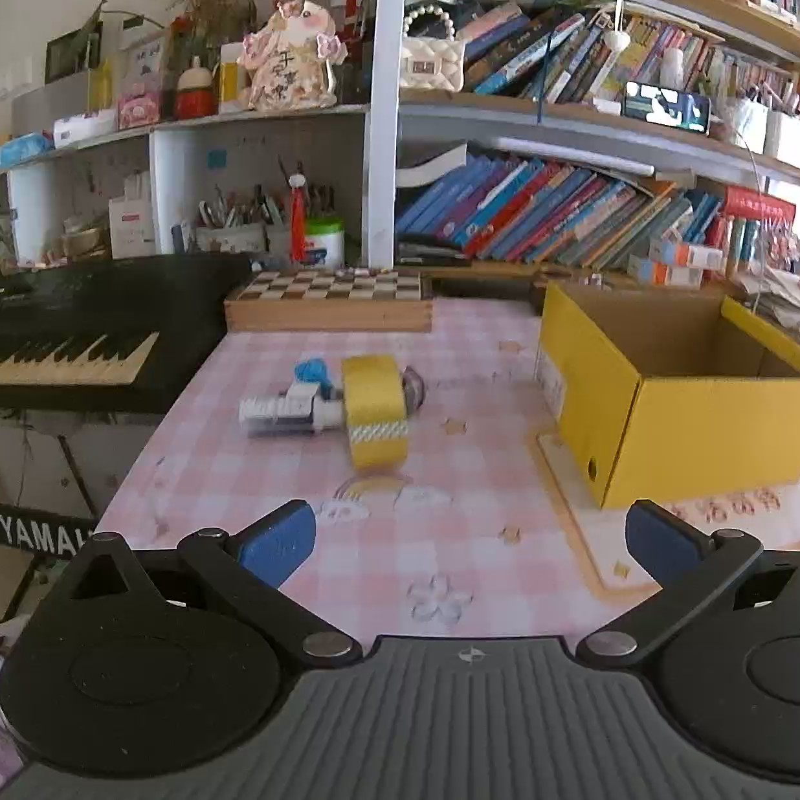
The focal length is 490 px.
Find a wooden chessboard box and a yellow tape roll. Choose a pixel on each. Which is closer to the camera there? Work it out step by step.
Wooden chessboard box: pixel (304, 301), depth ~ 60.1 cm
Yellow tape roll: pixel (373, 386), depth ~ 35.0 cm
Comparison: 35.0 < 60.1
Answer: yellow tape roll
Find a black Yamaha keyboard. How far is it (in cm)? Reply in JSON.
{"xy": [81, 336], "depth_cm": 52.6}
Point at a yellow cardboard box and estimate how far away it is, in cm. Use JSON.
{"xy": [674, 395], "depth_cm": 31.6}
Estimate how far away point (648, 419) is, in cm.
32.3
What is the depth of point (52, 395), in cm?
43.9
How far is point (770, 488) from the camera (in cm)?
39.2
